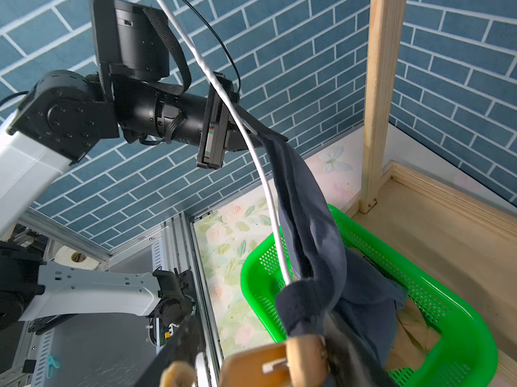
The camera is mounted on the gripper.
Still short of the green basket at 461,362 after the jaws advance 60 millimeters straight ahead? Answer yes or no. yes
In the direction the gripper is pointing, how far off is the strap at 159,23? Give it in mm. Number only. 189
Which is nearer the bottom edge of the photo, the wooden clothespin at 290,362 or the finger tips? the wooden clothespin at 290,362
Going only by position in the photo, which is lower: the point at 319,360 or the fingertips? the point at 319,360
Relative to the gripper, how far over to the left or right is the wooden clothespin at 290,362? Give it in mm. 15 to the right
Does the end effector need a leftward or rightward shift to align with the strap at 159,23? left
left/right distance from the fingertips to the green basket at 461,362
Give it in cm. 31.1 to the right
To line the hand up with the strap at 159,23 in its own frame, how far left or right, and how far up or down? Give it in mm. 90 to the left, 128 up
